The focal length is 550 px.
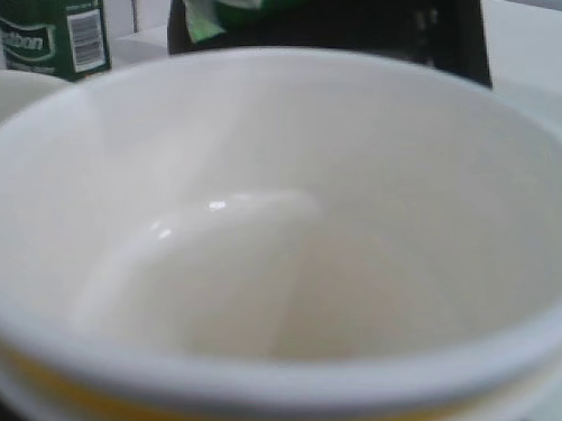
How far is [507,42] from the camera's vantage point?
1.615 feet

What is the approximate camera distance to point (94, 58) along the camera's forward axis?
30.2 cm

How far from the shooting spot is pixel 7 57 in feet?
0.957

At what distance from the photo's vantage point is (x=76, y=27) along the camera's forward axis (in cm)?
28.4

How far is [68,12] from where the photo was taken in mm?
279

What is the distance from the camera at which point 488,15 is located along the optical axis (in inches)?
21.96

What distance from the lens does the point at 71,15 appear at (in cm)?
28.0

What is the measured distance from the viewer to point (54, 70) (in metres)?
0.290

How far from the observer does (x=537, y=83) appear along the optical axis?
16.44 inches
